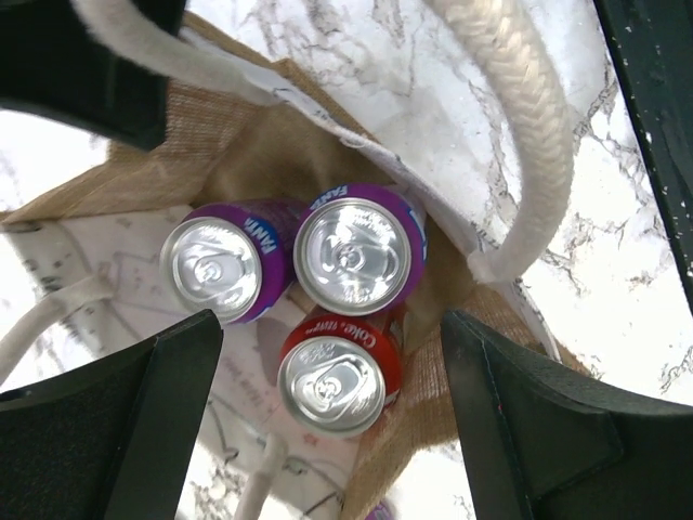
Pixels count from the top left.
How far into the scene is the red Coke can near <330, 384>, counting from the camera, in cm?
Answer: About 20.6 cm
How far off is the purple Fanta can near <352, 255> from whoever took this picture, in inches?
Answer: About 7.6 in
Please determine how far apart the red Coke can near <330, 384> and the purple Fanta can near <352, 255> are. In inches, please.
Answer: About 2.5 in
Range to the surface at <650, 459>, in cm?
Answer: About 5.2 cm
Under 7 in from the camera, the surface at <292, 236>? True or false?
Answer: False
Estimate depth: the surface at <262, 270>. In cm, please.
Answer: About 20.6 cm
